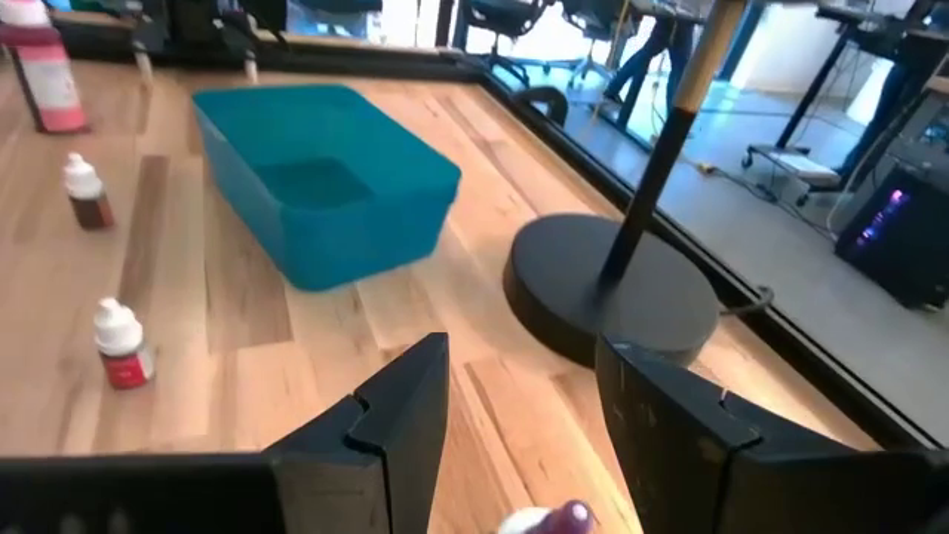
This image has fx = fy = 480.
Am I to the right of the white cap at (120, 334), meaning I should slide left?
Yes
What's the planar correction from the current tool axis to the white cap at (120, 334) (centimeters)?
It's 17.1 cm left and 4.5 cm down.
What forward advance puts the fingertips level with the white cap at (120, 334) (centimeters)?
9.0 cm or so.
